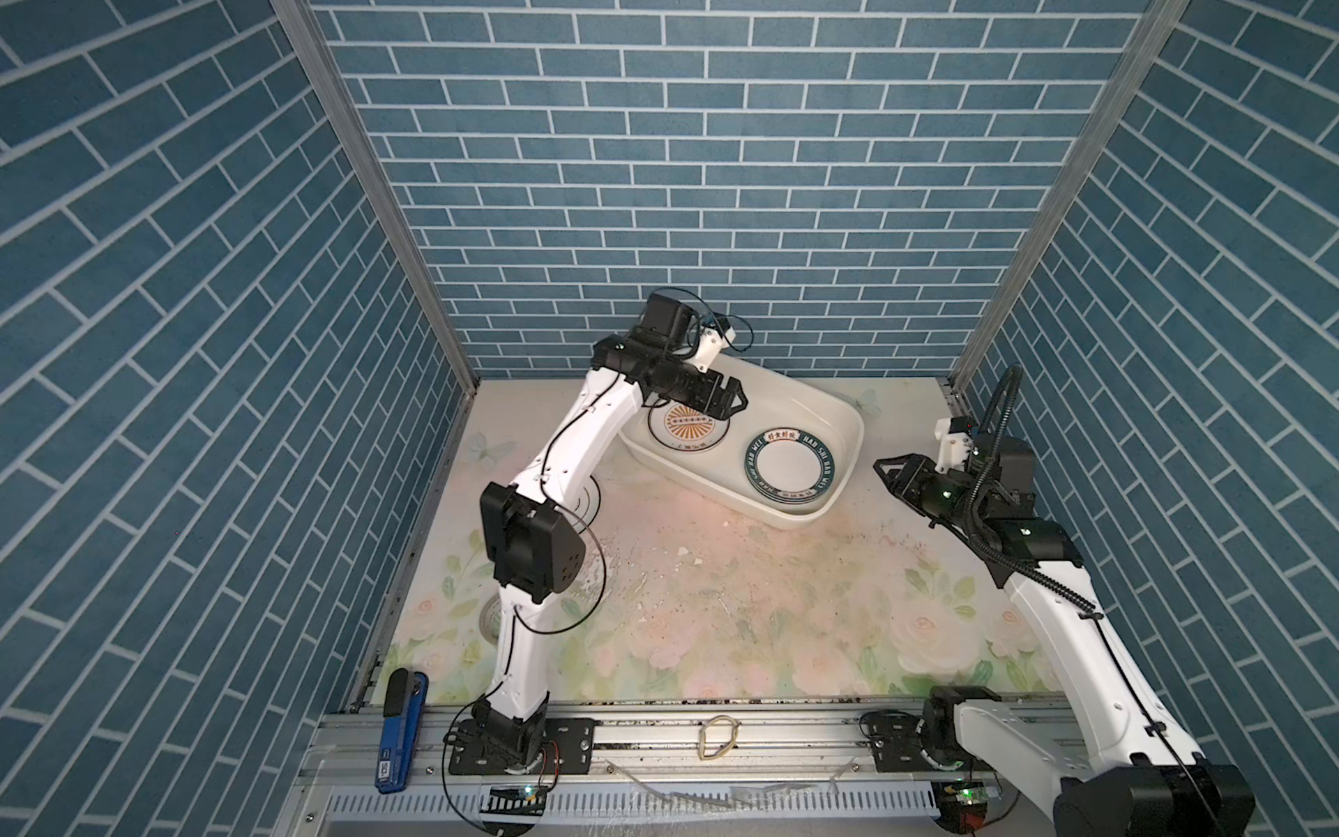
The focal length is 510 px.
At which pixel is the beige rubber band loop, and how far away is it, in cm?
(702, 728), 78.0 cm
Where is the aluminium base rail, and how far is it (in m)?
(338, 745), 0.763 m
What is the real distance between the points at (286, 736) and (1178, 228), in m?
1.41
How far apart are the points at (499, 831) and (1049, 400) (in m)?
1.14
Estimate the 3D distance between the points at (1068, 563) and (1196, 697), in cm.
40.5
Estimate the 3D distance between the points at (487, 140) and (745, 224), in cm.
46.3
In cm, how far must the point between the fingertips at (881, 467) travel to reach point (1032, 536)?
26.5
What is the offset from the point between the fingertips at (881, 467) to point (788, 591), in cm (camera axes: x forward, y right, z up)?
11.7, -12.2, -22.8
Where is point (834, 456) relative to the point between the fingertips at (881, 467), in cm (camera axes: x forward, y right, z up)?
28.9, 0.6, 0.0
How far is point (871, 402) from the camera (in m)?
1.21
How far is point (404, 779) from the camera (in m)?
0.72
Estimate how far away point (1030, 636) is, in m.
0.86
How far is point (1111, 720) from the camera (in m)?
0.42
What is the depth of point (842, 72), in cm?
77.7
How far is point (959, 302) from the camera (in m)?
1.11
